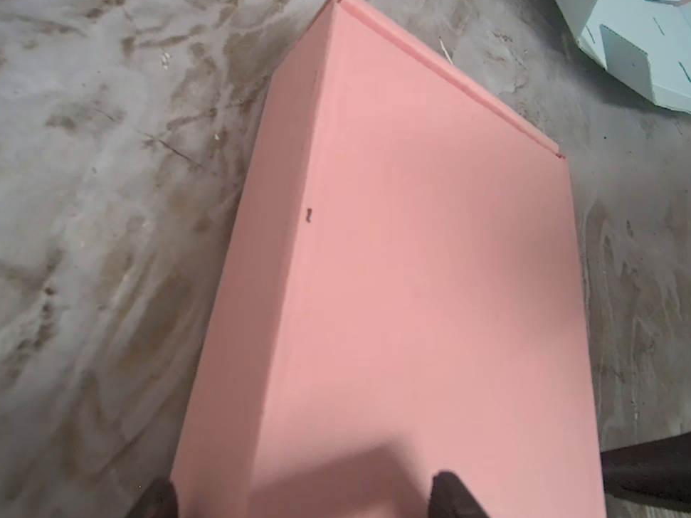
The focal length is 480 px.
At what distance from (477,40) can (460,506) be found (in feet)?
0.751

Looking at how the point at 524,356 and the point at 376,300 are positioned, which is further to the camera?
the point at 524,356

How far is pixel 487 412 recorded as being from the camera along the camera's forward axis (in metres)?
0.118

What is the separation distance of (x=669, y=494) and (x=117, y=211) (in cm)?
19.6

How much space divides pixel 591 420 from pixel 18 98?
0.175 metres

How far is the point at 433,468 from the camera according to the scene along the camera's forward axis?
10.5 centimetres

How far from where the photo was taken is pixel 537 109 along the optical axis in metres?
0.271

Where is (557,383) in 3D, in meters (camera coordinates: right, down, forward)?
(0.057, 0.031, 0.138)

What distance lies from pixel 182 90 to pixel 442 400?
0.113 meters

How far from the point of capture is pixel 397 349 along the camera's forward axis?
10.7cm

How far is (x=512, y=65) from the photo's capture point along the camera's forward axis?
270 millimetres

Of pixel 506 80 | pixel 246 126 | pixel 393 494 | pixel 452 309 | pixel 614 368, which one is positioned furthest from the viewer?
pixel 506 80

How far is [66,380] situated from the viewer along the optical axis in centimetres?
10.8

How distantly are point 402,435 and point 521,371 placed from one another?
44mm

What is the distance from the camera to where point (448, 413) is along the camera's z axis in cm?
11.1

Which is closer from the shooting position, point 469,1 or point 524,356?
point 524,356

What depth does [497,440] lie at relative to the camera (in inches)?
4.65

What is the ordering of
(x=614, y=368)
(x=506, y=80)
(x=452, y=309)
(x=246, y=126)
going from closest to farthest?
1. (x=452, y=309)
2. (x=246, y=126)
3. (x=614, y=368)
4. (x=506, y=80)

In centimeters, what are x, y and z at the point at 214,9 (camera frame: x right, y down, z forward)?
(-4.7, -8.2, 16.1)

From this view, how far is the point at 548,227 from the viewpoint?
0.154 metres

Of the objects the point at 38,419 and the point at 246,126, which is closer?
the point at 38,419

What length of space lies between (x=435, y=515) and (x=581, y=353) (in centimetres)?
7.7

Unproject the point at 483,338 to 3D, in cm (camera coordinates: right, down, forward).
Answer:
(3.4, 1.8, 12.4)
